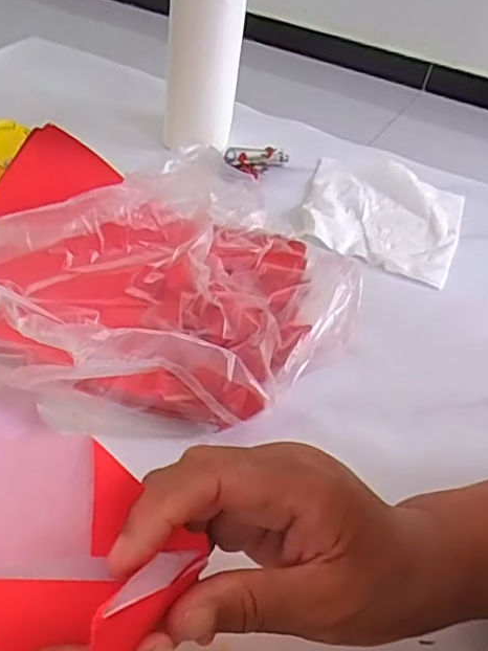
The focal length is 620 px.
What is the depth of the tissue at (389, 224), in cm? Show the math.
Endpoints: (307, 185), (458, 245)
True size ≈ 13.6 cm
Size in pixels = √((458 − 307)² + (245 − 185)²) = 162 px
Distance = focal length × true size ÷ size in pixels = 620 × 13.6 ÷ 162 = 52.0 cm
